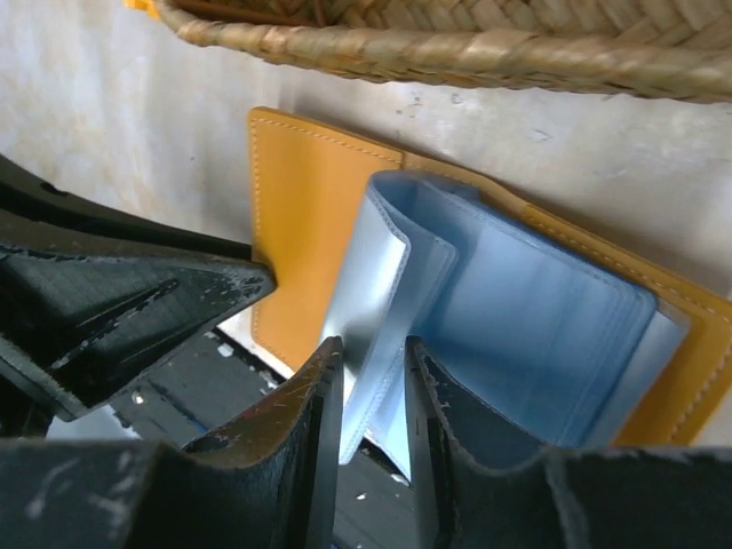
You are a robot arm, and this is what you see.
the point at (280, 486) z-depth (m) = 0.062
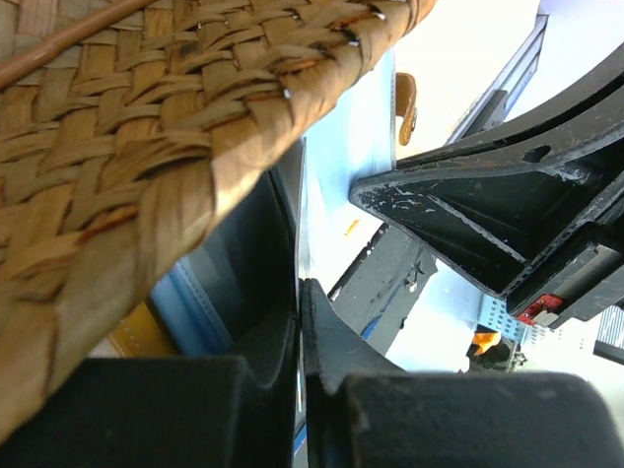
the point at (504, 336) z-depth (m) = 0.798
